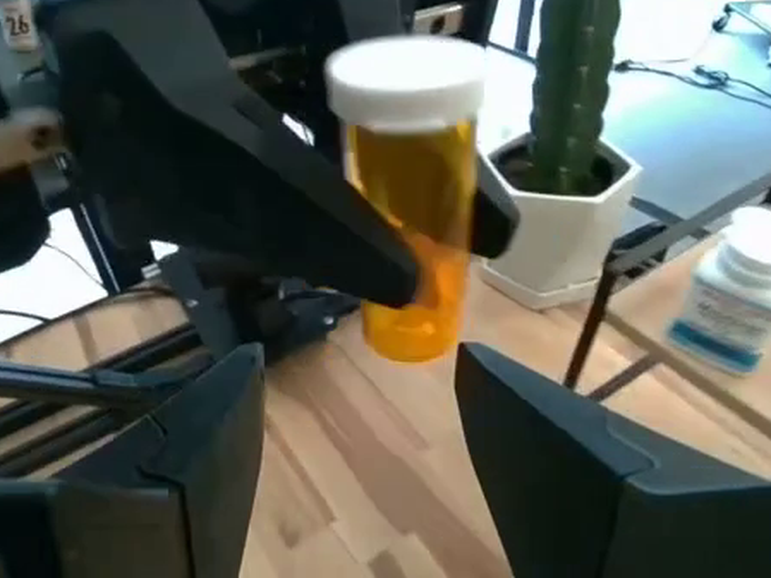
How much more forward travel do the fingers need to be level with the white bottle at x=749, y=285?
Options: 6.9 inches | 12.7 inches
6.9 inches

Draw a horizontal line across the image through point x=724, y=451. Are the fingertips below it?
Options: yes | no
no

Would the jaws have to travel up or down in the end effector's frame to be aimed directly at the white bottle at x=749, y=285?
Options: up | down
down

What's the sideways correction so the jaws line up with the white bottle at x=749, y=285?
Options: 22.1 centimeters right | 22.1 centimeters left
22.1 centimeters right

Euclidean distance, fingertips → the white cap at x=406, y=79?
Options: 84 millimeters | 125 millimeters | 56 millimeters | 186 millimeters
56 millimeters

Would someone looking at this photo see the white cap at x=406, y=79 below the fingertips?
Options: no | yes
no

